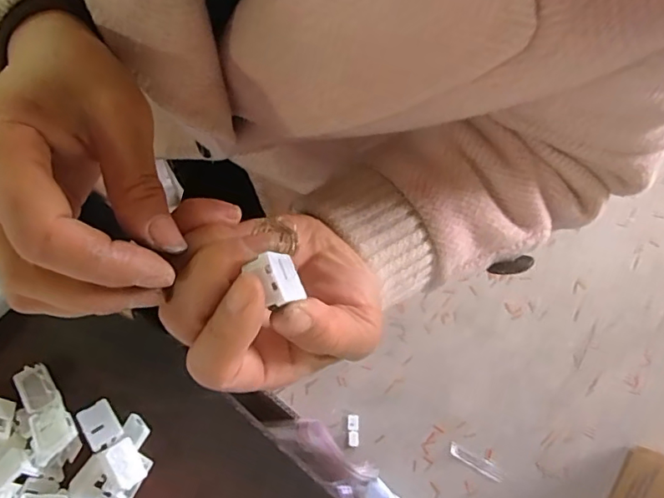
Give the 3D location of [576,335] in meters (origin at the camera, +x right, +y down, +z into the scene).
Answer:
(0.463, 0.166, 1.112)

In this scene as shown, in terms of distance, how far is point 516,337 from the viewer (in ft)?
3.632

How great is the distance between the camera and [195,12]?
21.9cm

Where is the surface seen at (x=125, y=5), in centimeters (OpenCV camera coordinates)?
(-8.4, -9.9, 20.5)

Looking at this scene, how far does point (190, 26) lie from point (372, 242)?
0.135m

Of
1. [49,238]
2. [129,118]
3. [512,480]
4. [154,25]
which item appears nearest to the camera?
[49,238]

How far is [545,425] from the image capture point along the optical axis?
42.24 inches

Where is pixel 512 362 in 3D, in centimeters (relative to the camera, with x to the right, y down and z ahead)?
(34.1, 21.8, 109.7)

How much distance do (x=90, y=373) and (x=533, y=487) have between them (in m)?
0.957

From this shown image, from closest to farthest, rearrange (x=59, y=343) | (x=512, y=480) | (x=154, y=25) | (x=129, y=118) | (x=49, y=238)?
(x=49, y=238) → (x=129, y=118) → (x=154, y=25) → (x=59, y=343) → (x=512, y=480)

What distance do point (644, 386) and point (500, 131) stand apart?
0.987m

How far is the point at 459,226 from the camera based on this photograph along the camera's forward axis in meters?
0.300

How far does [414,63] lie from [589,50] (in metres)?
0.058

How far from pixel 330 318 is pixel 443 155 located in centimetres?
14.2

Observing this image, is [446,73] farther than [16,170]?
Yes

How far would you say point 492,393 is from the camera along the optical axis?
1.084 m

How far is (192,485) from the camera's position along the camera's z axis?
312 mm

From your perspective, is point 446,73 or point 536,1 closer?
point 536,1

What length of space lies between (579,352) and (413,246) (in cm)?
94.1

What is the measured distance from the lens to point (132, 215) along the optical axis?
185 mm

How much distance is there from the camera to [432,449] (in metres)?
1.047

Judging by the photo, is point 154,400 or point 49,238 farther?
point 154,400

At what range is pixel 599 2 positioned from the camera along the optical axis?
18.5 cm
